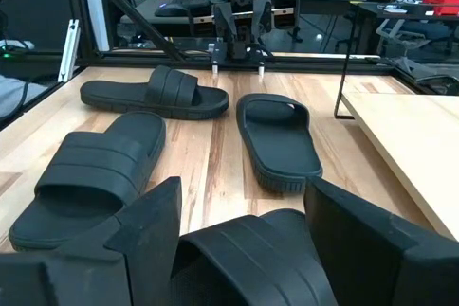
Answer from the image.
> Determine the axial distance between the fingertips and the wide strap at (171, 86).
Roughly 394 millimeters
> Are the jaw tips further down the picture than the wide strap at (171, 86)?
Yes
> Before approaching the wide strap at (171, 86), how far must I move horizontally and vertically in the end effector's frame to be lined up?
Left 87 millimeters and down 43 millimeters
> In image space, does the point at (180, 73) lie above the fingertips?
Yes
